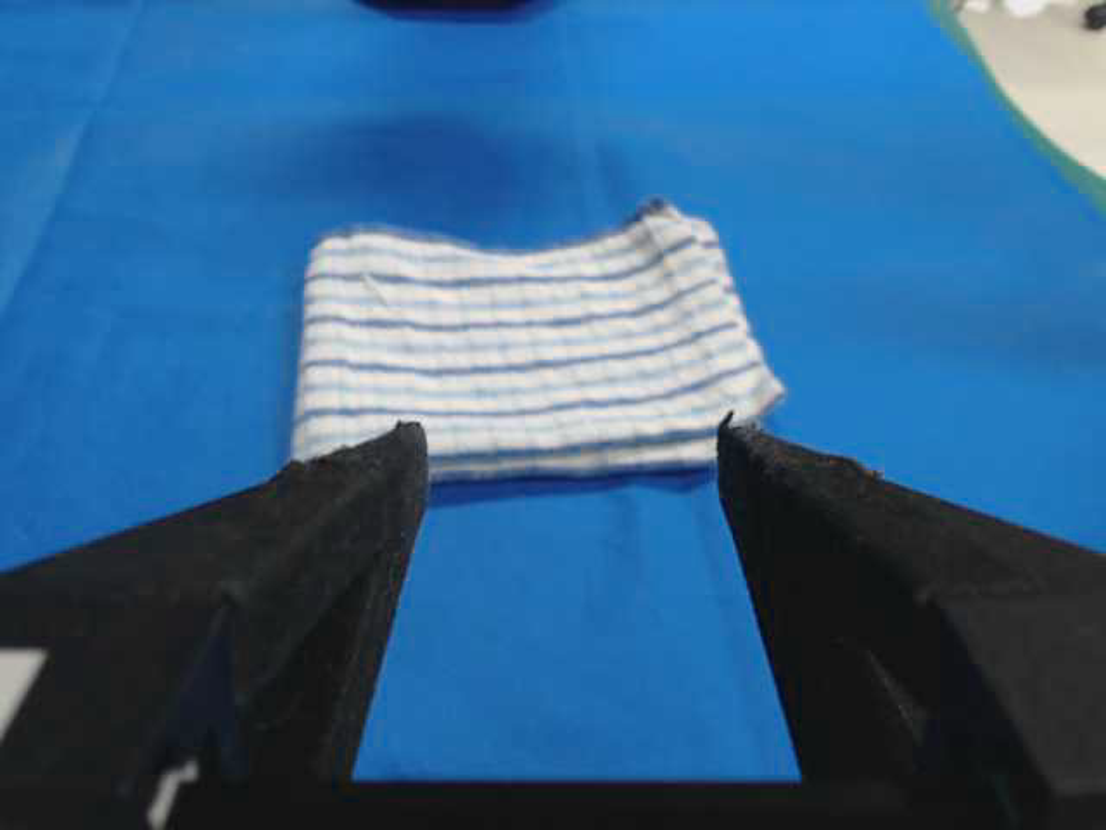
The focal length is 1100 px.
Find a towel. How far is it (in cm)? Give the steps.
Pixel: (593, 355)
Edge pixels: (301, 360), (749, 328)
Span in the image = sqrt((749 - 301)^2 + (360 - 328)^2) = 449 px
Physical span ≈ 18.2 cm
Depth = focal length * physical span / span in the image = 1100 * 18.2 / 449 = 44.6 cm
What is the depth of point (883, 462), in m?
0.418
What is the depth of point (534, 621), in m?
0.361
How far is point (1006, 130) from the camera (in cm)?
61.3
